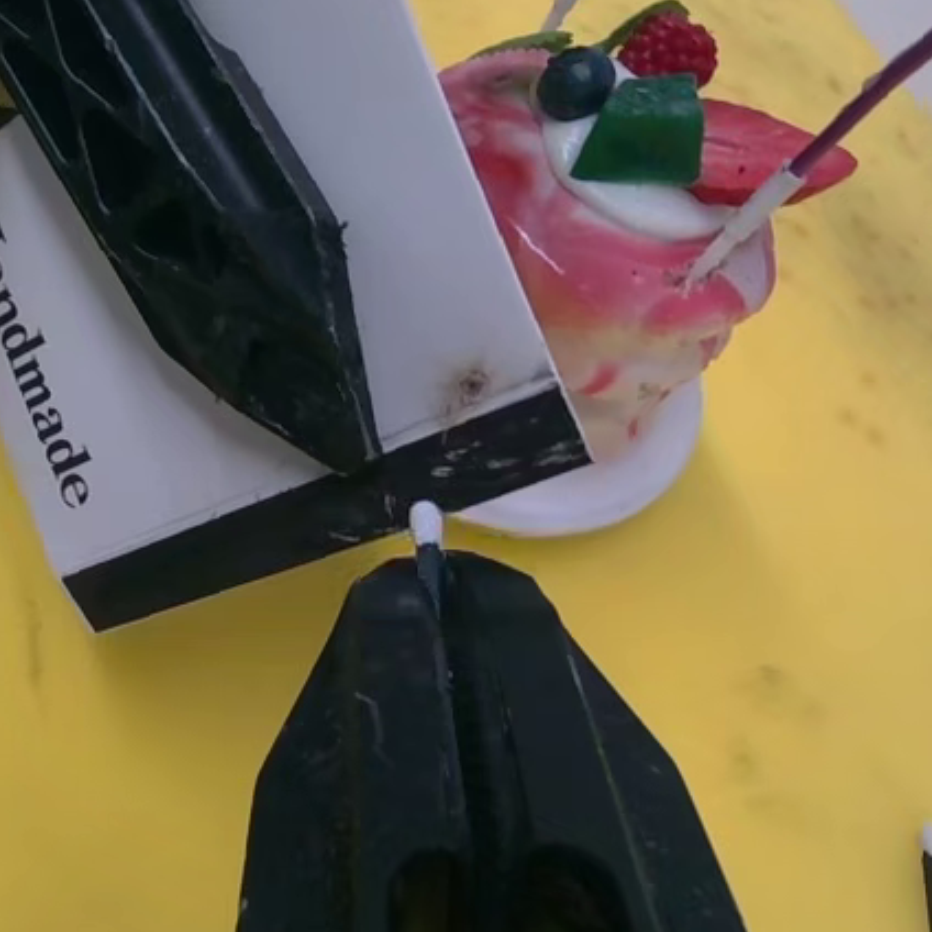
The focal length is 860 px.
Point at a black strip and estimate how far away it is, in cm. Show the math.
Pixel: (524, 442)
Edge pixels: (312, 481), (339, 551)
Size in the image = √((339 - 312)² + (551 - 481)²) = 75 px
Real size ≈ 1.0 cm
Distance = focal length × real size / size in the image = 860 × 1.0 / 75 = 11.5 cm
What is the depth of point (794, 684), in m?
0.21
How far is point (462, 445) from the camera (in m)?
0.11
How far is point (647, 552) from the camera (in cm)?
22.0
